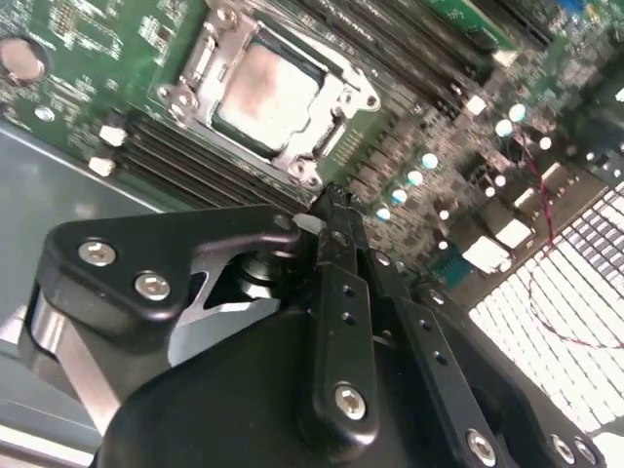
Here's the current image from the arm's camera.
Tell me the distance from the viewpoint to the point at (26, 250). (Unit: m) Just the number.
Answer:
0.167
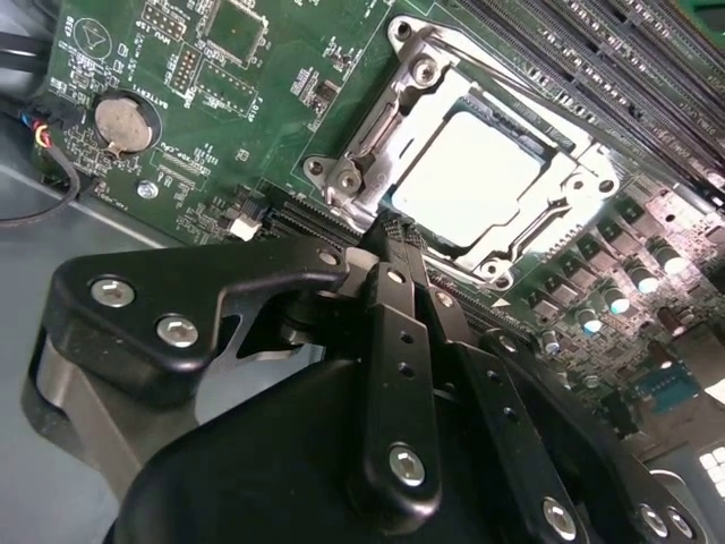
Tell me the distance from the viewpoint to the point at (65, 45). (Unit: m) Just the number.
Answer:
0.149
